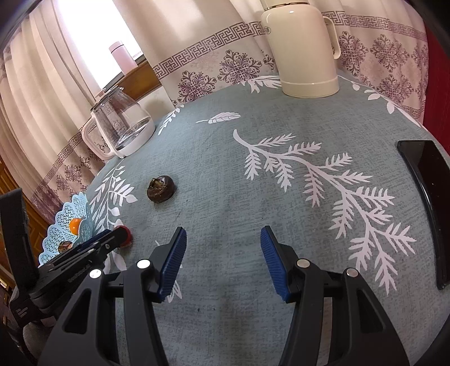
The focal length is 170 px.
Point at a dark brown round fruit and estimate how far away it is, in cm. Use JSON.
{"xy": [161, 187], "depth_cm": 21.4}
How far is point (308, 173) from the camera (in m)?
0.155
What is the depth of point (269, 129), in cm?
22.6
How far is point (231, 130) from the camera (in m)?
0.262
